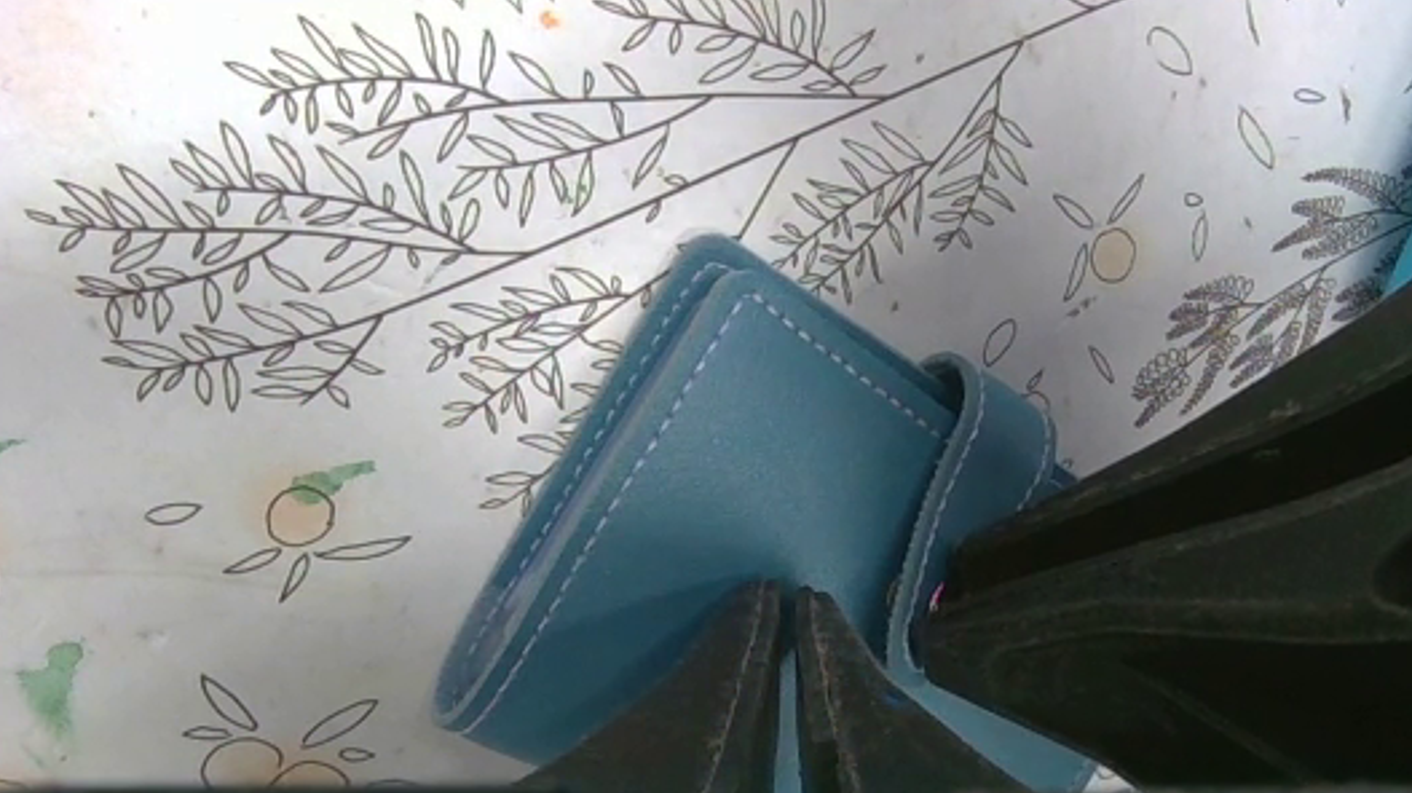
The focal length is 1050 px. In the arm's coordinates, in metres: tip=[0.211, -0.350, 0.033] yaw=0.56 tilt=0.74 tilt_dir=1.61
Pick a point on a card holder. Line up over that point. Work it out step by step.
Card holder: at (735, 462)
Going straight down, the gripper lands at: (784, 610)
Offset right in the picture ≈ -0.006 m
Offset up in the picture ≈ 0.022 m
Picture right, in the arm's axes = (cos(yaw), sin(yaw)) = (cos(0.56), sin(0.56)) = (0.847, 0.531)
Picture up, in the arm's axes = (-sin(yaw), cos(yaw)) = (-0.531, 0.847)
Move = offset right × picture right + offset up × picture up = -0.006 × (0.847, 0.531) + 0.022 × (-0.531, 0.847) = (-0.017, 0.015) m
Target = tip + move = (0.211, -0.350) + (-0.017, 0.015) = (0.194, -0.335) m
Length of the move = √((-0.017)² + 0.015²) = 0.023 m
Lined up before the move (within 0.02 m)? 0.023 ≥ 0.02, so no
